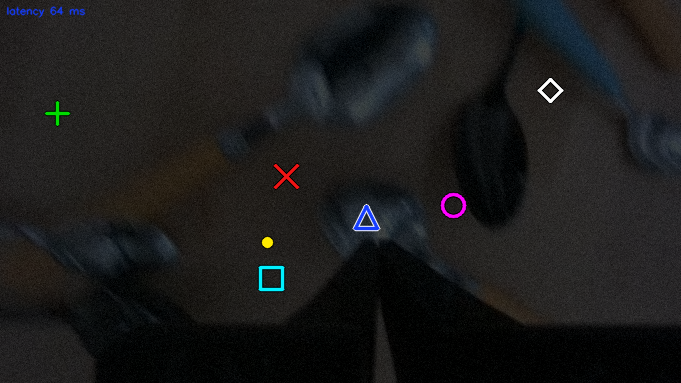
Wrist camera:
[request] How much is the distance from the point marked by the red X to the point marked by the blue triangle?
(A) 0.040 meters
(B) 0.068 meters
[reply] (A)
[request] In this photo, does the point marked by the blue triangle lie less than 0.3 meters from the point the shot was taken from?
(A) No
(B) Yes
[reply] (B)
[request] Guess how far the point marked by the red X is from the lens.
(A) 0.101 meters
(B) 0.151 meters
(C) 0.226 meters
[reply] (B)
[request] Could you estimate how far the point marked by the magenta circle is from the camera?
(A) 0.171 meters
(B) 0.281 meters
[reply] (A)
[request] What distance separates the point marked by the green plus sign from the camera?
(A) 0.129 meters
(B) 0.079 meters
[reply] (A)
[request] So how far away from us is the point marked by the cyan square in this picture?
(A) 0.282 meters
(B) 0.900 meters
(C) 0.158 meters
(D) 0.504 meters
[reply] (C)
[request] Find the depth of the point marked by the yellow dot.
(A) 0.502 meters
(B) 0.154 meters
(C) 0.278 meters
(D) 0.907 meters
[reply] (B)
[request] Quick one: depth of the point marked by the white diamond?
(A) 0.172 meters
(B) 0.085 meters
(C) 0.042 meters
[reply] (A)
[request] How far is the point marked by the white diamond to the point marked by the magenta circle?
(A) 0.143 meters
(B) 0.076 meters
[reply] (B)
